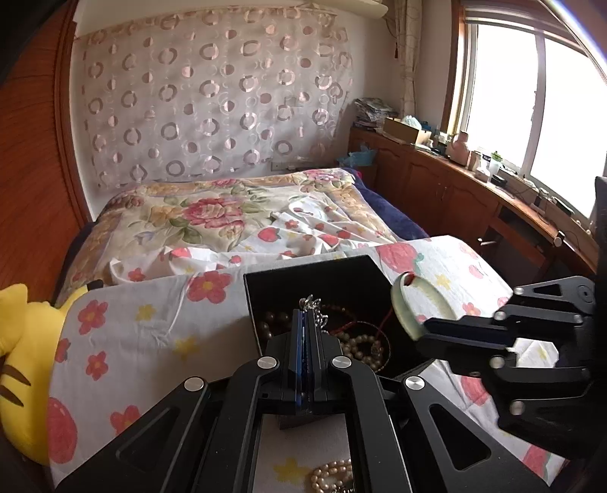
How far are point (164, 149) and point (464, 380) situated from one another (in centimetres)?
206.6

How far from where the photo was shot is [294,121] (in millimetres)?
1737

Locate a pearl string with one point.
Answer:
(334, 476)

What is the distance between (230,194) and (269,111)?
1.046 meters

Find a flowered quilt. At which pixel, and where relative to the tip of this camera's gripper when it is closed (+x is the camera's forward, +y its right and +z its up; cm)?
(235, 216), offset (77.8, -27.1, 20.2)

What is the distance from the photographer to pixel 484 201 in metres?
0.986

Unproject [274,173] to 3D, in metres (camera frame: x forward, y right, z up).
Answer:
(2.003, -0.254, 0.768)

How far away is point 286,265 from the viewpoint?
29.5 cm

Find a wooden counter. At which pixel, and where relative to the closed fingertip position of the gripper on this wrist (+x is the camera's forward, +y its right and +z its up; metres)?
(493,197), offset (0.793, 1.040, 0.364)

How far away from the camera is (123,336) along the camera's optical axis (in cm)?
18.8

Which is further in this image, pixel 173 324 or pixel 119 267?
pixel 119 267

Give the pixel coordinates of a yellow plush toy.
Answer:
(23, 360)

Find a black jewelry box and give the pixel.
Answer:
(323,279)

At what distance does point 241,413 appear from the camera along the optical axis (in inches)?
2.08

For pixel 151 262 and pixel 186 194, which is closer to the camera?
pixel 151 262

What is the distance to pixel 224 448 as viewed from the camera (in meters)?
0.040

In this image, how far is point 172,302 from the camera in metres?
0.235

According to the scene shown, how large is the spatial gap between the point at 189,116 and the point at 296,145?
3.133 ft

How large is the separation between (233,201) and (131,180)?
127.4 centimetres

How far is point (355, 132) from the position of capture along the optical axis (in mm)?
1899

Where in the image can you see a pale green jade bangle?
[414,303]

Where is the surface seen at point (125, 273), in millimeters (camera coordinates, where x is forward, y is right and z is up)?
(514, -499, -44)

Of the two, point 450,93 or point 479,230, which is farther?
point 450,93
